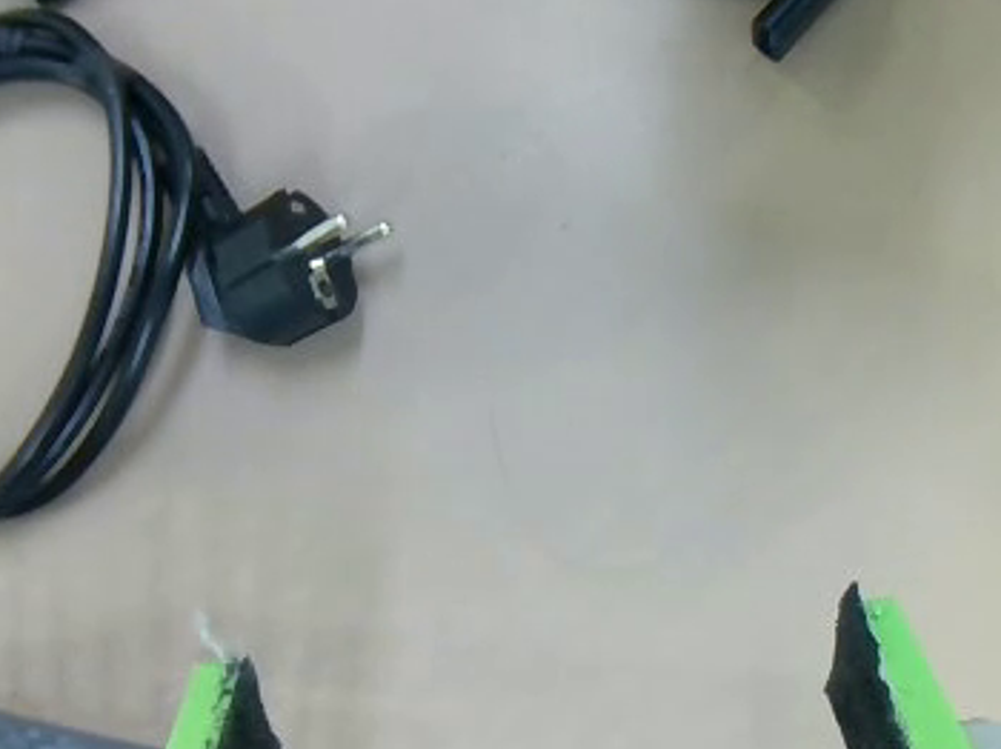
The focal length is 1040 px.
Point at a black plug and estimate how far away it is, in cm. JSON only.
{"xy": [270, 270], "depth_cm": 25.3}
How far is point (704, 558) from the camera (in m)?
0.279
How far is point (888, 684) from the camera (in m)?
0.117
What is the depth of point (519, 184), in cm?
27.9
